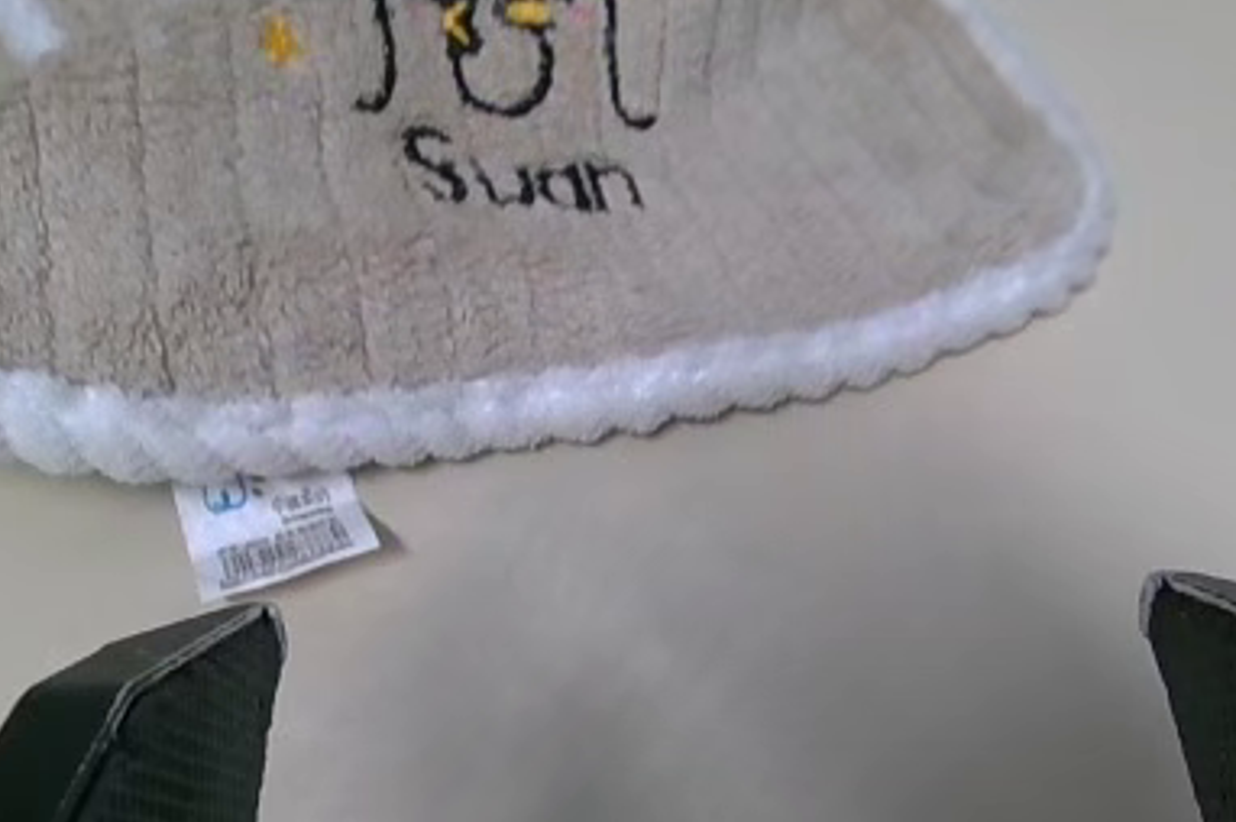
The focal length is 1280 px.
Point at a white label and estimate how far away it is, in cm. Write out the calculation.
Location: (253, 532)
Edges: (190, 546), (358, 498)
Size in pixels = √((358 - 190)² + (546 - 498)²) = 175 px
Physical size ≈ 2.3 cm
Depth = focal length × physical size / size in pixels = 1280 × 2.3 / 175 = 16.8 cm
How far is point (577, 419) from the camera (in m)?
0.18
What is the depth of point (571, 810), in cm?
15.3
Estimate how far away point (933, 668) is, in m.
0.17
